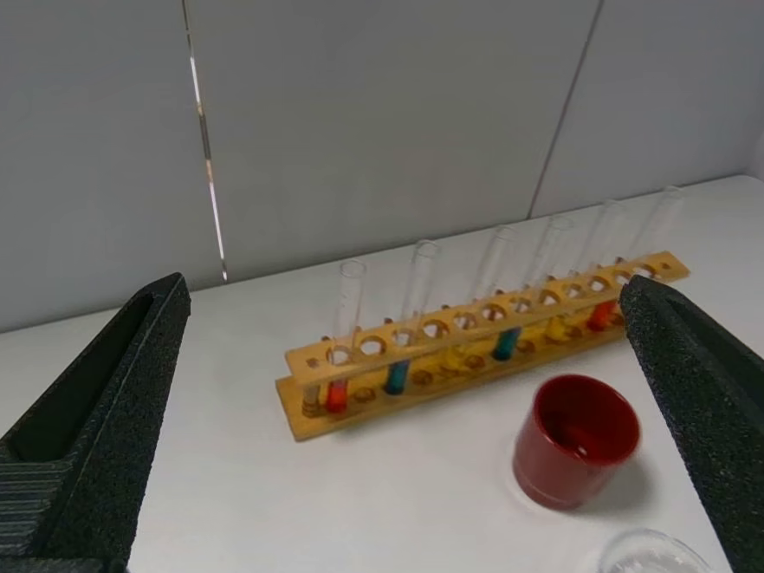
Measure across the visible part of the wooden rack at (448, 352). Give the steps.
True size ≈ 42.0 cm
Opposite edges: (281, 400), (688, 273)
Size in the image = sqrt((688 - 281)^2 + (400 - 273)^2) = 426 px
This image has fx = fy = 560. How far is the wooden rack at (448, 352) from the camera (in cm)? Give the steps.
Depth = focal length * true size / size in the image = 560 * 42.0 / 426 = 55.2 cm
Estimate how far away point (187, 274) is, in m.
0.623
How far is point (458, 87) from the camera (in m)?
0.575
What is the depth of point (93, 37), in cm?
42.5
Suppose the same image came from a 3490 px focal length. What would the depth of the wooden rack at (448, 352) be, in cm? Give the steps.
Depth = focal length * true size / size in the image = 3490 * 42.0 / 426 = 344.1 cm
